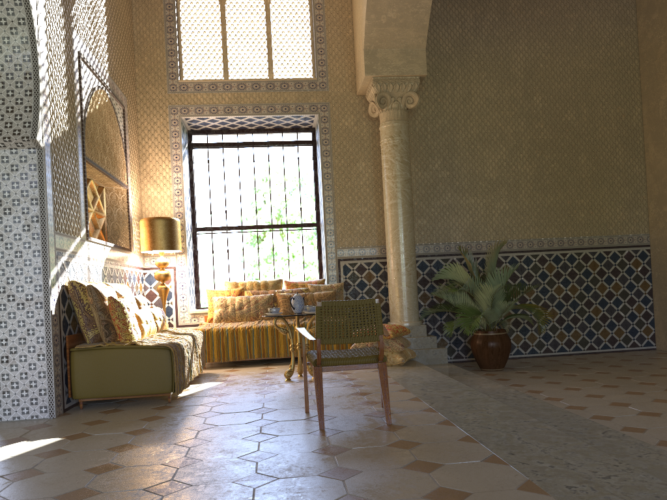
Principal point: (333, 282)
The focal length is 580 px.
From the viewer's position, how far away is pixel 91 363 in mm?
6991

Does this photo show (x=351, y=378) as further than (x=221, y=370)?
No

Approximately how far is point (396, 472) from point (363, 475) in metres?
0.23

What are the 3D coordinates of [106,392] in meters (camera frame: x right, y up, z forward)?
(-2.76, -1.34, 7.00)

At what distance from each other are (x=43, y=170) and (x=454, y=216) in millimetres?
8169

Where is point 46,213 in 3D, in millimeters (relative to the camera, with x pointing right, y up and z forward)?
(-3282, 782, 6597)

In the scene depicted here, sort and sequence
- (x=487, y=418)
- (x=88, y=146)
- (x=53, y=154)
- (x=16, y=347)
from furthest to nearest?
(x=88, y=146) > (x=53, y=154) > (x=16, y=347) > (x=487, y=418)

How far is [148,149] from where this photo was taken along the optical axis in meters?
11.6

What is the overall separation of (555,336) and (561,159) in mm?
3850

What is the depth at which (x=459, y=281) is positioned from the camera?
1114 cm

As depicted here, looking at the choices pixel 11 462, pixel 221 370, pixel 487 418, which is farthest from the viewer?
pixel 221 370

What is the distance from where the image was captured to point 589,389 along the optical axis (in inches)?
337

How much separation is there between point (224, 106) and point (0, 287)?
659 centimetres

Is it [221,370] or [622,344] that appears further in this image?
[622,344]

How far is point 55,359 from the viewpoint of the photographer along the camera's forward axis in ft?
22.1

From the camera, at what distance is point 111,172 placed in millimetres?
9466

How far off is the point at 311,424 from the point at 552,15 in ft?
36.5

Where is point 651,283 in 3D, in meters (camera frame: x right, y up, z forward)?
(6.97, -0.03, 12.65)

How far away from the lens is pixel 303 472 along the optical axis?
4156 millimetres

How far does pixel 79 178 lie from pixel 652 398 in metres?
8.30

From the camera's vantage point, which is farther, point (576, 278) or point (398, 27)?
point (576, 278)

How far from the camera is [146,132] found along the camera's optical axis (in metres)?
11.6

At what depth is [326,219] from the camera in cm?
1197
